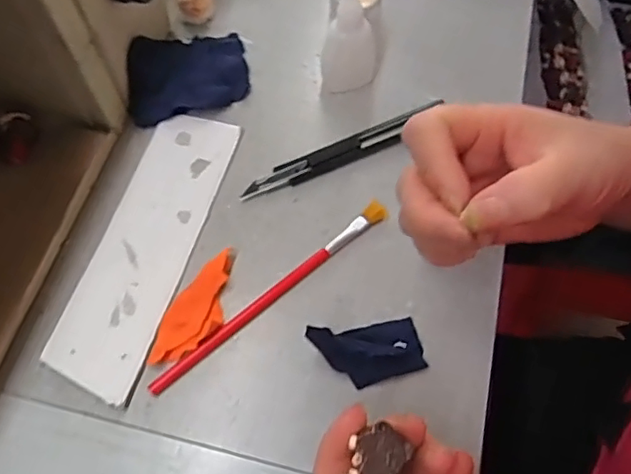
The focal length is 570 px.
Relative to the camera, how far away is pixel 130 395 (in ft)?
0.995

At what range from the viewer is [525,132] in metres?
0.261

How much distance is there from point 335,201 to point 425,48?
151 millimetres

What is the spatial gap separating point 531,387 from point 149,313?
0.464 metres

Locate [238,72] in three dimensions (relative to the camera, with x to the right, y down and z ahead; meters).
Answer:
(-0.054, -0.114, 0.398)

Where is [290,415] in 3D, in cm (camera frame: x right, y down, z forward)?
(-1.3, 9.4, 30.2)

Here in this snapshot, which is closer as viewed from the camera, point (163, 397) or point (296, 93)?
point (163, 397)

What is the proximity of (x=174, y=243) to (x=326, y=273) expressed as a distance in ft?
0.306

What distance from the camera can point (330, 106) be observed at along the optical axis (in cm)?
39.7

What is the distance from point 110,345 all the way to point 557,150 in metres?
0.246

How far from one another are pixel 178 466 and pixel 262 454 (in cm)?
4.2

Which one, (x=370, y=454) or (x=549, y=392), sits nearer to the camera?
(x=370, y=454)

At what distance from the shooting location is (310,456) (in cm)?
29.2

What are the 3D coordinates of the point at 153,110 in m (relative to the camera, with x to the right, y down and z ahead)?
(-0.109, -0.085, 0.383)

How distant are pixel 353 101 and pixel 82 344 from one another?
23.2cm

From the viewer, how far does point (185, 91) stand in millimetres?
384

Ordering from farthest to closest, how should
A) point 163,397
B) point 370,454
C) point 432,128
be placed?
point 163,397 → point 432,128 → point 370,454

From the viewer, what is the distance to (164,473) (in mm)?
288

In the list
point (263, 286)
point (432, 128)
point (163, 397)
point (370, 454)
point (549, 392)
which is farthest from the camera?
point (549, 392)

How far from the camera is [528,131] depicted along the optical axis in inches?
10.25

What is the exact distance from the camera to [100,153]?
14.36 inches

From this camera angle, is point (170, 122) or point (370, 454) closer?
point (370, 454)

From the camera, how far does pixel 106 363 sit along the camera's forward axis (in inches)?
12.09
